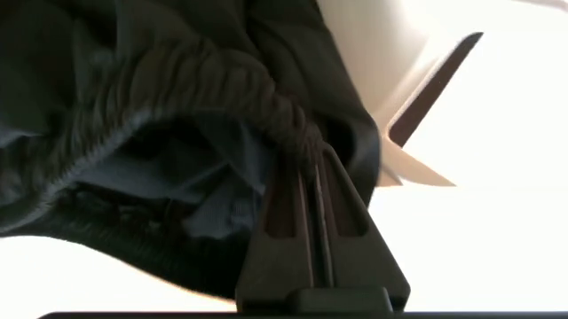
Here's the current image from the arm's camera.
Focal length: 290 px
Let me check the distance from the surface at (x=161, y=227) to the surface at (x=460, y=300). 45.5 centimetres
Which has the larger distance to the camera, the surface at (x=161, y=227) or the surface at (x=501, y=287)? the surface at (x=501, y=287)
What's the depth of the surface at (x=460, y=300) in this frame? 43.8 centimetres
